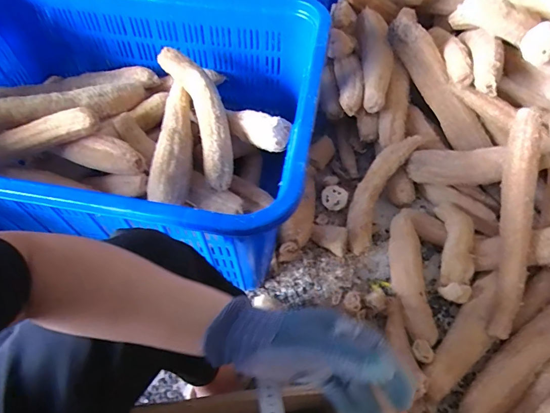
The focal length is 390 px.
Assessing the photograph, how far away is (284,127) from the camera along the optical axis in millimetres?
805

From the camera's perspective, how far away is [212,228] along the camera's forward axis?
528 millimetres

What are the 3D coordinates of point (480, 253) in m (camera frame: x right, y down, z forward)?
(0.445, 0.101, 0.841)

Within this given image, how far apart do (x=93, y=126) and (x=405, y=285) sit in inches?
28.82

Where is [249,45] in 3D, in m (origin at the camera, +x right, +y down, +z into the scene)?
(-0.059, -0.377, 0.912)

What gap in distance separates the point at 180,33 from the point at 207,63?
9.0 centimetres

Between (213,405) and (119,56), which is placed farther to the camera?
(119,56)

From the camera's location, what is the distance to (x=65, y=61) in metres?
1.029

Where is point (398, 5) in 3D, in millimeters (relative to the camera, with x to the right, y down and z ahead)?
(367, -599, 1159)

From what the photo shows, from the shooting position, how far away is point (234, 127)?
85.4cm

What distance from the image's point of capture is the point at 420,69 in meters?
1.003

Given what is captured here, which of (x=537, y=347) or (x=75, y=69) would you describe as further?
(x=75, y=69)

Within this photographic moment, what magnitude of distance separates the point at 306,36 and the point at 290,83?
0.127 meters

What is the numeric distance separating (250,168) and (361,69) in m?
0.386

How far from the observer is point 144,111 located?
3.043 ft

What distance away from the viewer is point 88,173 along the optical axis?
86.4 centimetres

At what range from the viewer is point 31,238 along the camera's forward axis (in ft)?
1.164

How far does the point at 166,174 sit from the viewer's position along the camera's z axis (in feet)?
2.490

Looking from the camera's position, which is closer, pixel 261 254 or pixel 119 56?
pixel 261 254

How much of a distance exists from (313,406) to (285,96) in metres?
0.726

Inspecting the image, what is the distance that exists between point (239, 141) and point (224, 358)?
63.3 centimetres

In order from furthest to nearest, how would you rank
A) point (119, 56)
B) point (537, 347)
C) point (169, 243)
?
point (119, 56), point (537, 347), point (169, 243)

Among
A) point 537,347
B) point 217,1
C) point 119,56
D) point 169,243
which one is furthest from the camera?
point 119,56
